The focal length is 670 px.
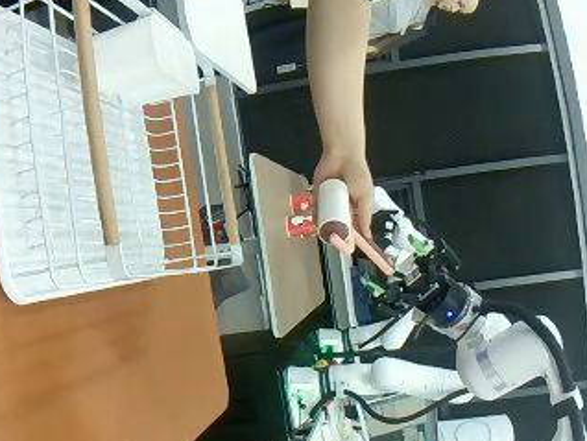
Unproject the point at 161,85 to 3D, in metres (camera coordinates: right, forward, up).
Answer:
(-0.157, 0.788, 0.165)

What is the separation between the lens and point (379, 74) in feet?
12.46

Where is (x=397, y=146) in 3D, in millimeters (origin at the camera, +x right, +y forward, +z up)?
(595, 3802, 430)

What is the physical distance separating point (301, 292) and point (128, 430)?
1.80 meters

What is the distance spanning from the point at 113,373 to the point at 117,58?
38.2 centimetres

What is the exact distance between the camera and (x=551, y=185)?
3690mm

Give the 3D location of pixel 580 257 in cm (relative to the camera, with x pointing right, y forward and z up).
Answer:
(168.1, 368.1, -17.8)

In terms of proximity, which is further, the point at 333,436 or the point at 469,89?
the point at 469,89

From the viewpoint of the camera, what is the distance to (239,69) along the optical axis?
1578 mm

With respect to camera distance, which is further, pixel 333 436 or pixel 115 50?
pixel 333 436

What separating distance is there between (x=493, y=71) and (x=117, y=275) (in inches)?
131.37

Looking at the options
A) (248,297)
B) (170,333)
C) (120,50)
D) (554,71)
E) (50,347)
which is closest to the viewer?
(50,347)

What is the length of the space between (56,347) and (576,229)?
3.56 m

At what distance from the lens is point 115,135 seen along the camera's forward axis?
918mm

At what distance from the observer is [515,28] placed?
144.57 inches

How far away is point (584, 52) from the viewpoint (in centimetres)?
353.5

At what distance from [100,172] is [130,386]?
38.1 cm

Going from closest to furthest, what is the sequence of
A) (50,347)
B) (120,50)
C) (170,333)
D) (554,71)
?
(50,347) → (120,50) → (170,333) → (554,71)

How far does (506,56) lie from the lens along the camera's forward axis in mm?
3692

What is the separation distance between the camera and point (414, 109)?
3777mm

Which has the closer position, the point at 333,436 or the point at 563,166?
the point at 333,436

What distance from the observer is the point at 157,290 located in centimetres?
99.7

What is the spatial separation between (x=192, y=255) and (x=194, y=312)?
0.12m
